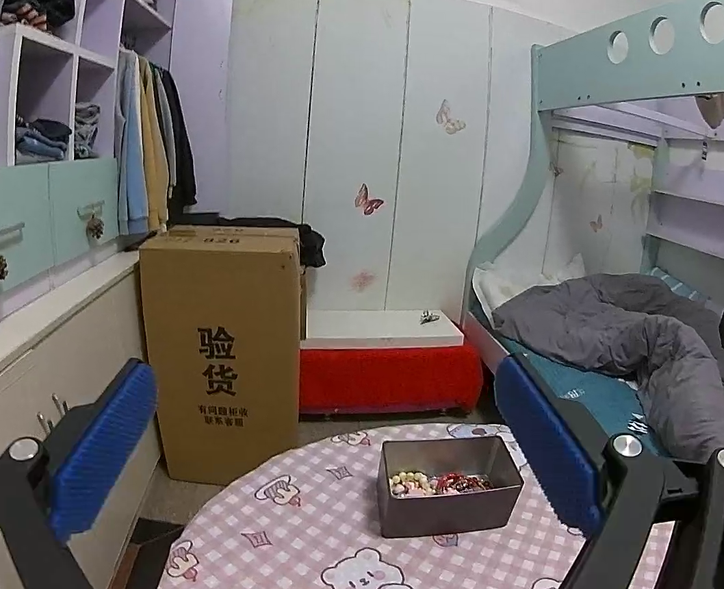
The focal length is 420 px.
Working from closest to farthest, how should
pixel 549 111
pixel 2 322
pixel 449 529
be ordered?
pixel 449 529 → pixel 2 322 → pixel 549 111

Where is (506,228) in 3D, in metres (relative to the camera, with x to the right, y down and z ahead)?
(0.677, -0.292, 1.874)

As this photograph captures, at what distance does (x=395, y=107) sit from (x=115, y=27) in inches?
45.36

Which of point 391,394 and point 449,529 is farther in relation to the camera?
point 391,394

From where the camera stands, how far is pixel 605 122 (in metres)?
1.750

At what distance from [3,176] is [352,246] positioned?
1420mm

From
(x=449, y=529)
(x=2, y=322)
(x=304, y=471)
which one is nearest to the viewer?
(x=449, y=529)

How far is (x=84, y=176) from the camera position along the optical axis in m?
0.869

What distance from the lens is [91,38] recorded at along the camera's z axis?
892 mm

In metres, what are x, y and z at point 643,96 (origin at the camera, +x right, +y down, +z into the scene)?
(0.919, -0.583, 1.018)

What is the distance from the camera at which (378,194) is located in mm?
1770

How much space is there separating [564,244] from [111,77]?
6.760ft

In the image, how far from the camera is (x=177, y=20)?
4.322 feet

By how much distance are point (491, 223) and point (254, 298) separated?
4.015 feet

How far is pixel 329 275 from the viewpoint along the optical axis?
1.854 m

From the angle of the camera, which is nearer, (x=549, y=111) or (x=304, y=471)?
(x=304, y=471)

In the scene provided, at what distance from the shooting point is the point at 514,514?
0.423 metres

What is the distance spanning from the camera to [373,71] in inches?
62.83

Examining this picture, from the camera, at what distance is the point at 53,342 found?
65.0 cm

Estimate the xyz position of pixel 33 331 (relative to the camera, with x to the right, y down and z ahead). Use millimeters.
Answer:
(-585, 89, 595)

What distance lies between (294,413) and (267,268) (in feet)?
1.545

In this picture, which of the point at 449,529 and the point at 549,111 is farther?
the point at 549,111

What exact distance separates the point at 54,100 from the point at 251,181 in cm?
97.1
